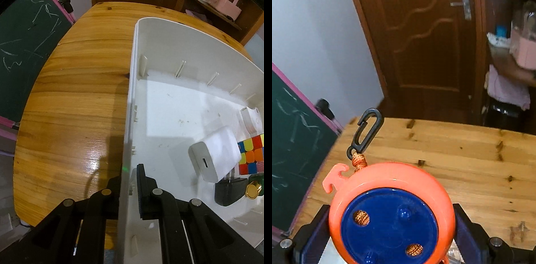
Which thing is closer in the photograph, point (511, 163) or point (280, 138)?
point (511, 163)

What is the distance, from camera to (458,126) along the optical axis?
50.4 cm

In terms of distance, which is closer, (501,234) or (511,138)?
(501,234)

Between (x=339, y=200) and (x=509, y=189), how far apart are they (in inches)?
15.54

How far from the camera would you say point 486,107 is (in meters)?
1.089

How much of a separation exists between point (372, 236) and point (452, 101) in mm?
1529

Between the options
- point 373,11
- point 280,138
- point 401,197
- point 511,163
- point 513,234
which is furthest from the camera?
point 373,11

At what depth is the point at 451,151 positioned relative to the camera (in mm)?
448

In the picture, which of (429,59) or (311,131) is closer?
(311,131)

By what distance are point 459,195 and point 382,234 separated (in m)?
0.317

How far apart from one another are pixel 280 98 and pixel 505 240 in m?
0.811

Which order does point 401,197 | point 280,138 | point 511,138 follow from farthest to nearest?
point 280,138, point 511,138, point 401,197

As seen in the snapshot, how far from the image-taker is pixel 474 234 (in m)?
0.074

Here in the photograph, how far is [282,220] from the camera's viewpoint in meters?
0.462

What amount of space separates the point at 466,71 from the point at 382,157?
1092 mm

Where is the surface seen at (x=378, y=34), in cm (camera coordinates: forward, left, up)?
(124.4, 18.4, 78.9)

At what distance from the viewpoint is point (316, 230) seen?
7.4 centimetres

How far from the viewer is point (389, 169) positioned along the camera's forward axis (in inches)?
3.75

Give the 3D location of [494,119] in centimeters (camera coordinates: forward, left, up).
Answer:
(98.3, -56.1, 9.6)

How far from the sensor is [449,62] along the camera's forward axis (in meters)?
1.246

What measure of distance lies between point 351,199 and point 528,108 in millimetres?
1079

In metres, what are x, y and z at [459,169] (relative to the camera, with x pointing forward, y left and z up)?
(0.407, -0.136, -0.088)

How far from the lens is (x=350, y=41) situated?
1126 mm
